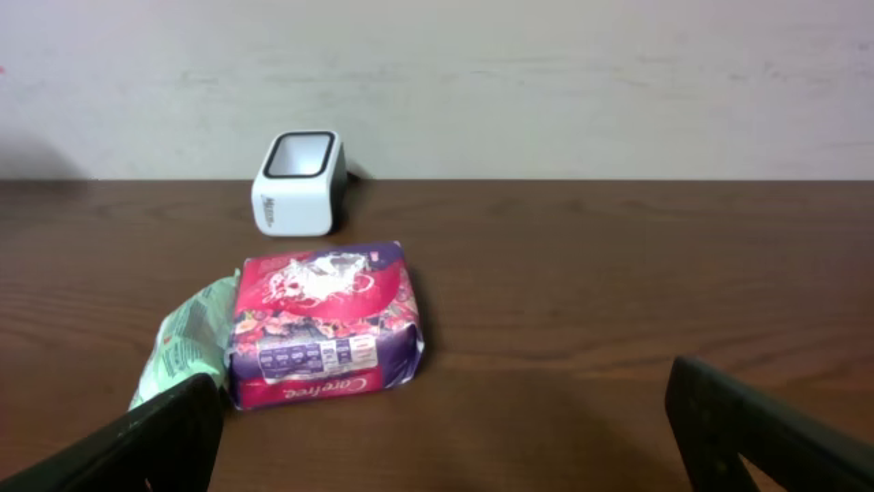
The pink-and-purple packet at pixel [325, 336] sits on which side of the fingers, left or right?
Left
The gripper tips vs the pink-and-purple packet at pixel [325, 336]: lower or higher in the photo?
Lower
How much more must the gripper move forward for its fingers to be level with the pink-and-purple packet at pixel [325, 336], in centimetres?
15.9 cm
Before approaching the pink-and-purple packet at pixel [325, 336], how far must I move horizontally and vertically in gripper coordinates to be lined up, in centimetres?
Left 6.9 cm, down 9.9 cm
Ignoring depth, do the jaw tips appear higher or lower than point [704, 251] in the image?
Lower
